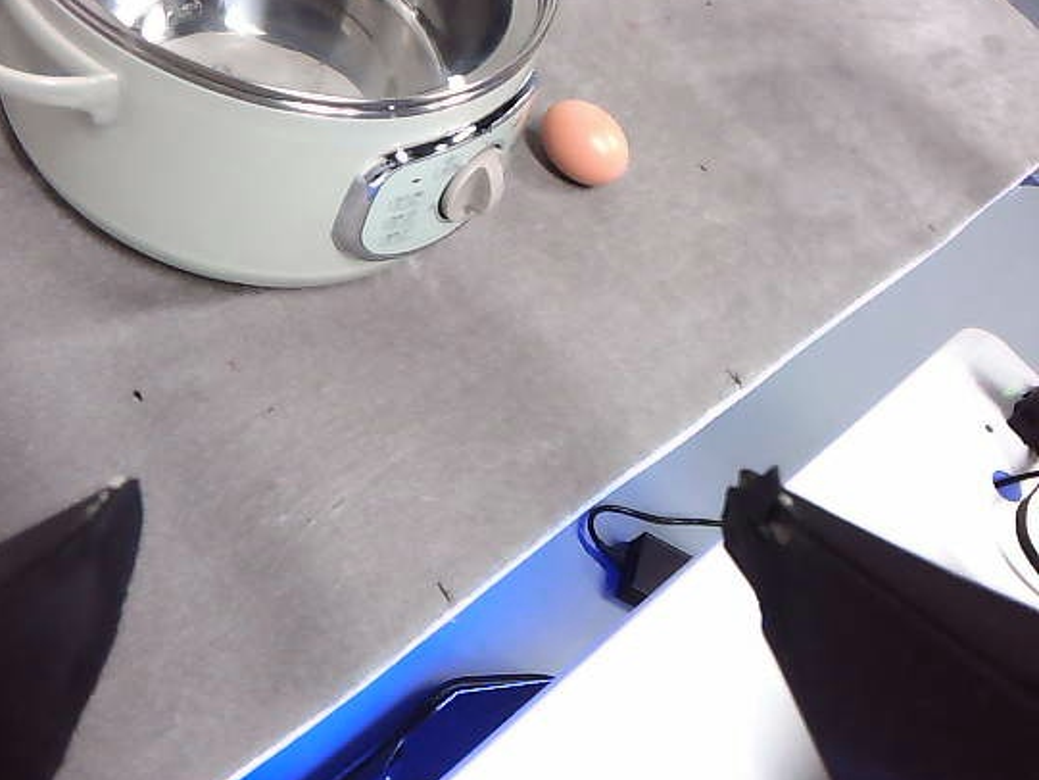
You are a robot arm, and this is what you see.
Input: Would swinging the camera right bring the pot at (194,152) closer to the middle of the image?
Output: no
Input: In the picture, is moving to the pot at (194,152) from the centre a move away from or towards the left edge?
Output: towards
